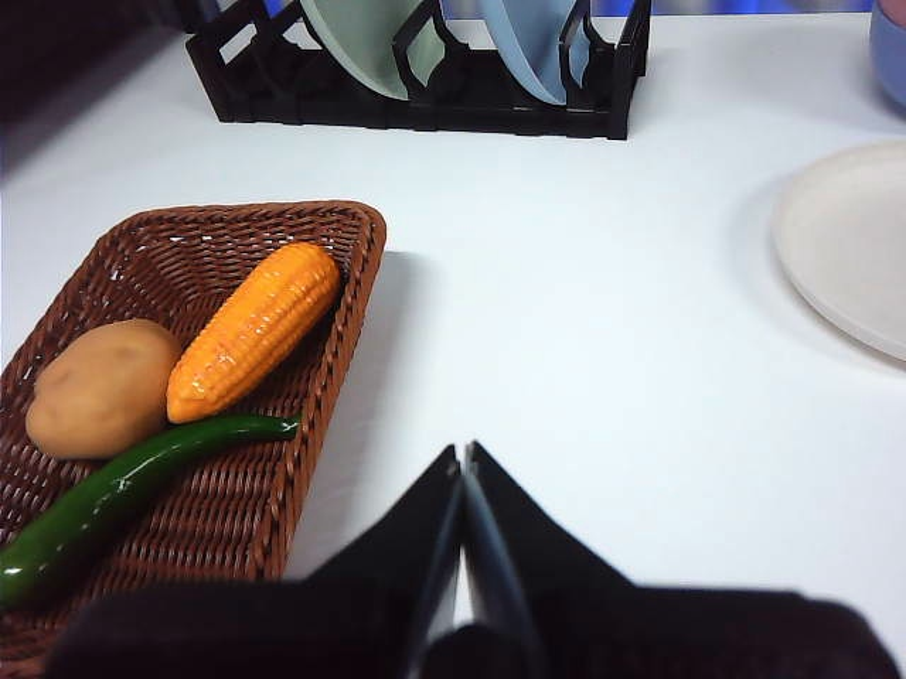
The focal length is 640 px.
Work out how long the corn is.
12.6 cm
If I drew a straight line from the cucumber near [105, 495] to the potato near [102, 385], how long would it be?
5.3 cm
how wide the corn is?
4.3 cm
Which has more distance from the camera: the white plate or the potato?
The white plate
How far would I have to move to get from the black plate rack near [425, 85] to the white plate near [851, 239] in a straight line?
36.2 cm
